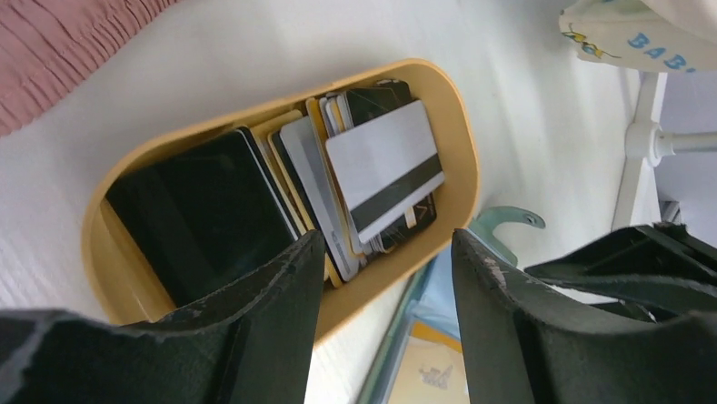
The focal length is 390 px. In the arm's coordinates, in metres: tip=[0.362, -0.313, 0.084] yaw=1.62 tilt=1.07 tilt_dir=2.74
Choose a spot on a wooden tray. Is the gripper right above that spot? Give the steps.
Wooden tray: pixel (126, 286)
Going straight down, the gripper lands at: (299, 225)
Gap right in the image ≈ -0.079 m
Gap up in the image ≈ -0.015 m
Image right, in the arm's axes = (cos(yaw), sin(yaw)) = (cos(1.62), sin(1.62)) = (-0.049, 0.999)
Image up, in the arm's axes = (-sin(yaw), cos(yaw)) = (-0.999, -0.049)
Move = gap right × image right + gap up × image up = -0.079 × (-0.049, 0.999) + (-0.015) × (-0.999, -0.049) = (0.019, -0.078) m
Goal = tip + move = (0.362, -0.313) + (0.019, -0.078) = (0.381, -0.391) m
Length of the move = √(0.019² + (-0.078)²) = 0.080 m
Lined up (within 0.02 m)? 0.080 ≥ 0.02, so no
